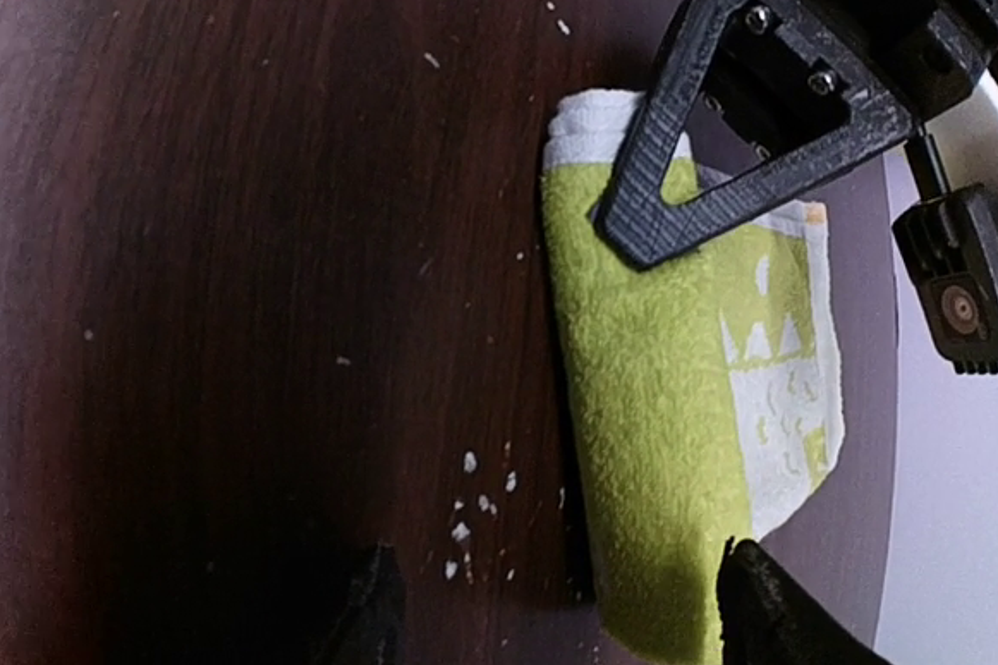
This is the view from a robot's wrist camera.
(1) how far ahead of the gripper tips is the towel at x=705, y=359 along its axis
Tell me briefly.
Solution: Looks like 1.6 in.
(2) The towel at x=705, y=359 is the target. How far do I shift sideways and vertically to align? Tell me briefly.
Solution: Just 1.2 in to the right and 0.7 in up.
